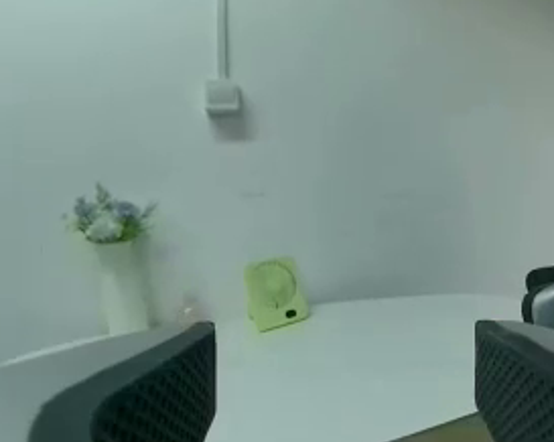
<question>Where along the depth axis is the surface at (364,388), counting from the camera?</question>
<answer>44.2 centimeters.</answer>
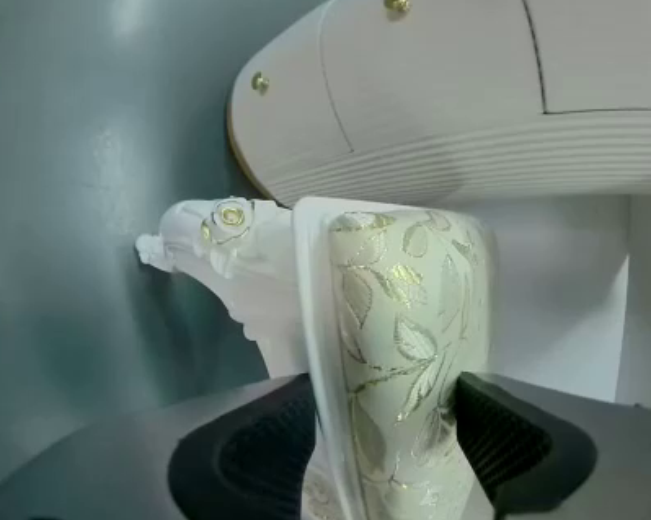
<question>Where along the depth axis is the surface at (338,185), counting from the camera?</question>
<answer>35.1 centimeters.</answer>
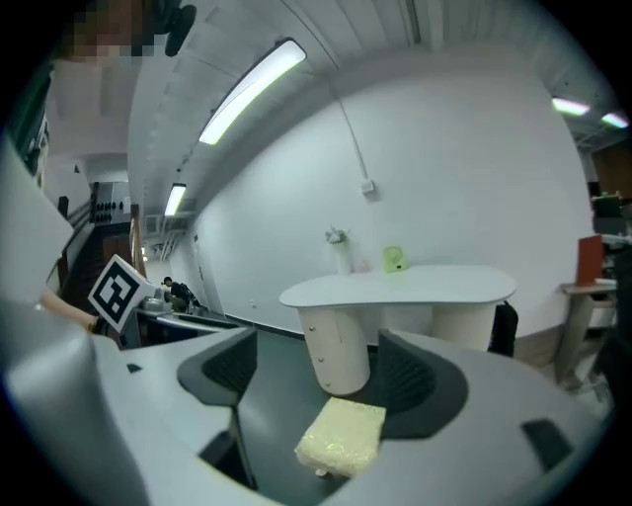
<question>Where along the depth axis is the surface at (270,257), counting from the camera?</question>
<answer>162.2 centimeters.</answer>
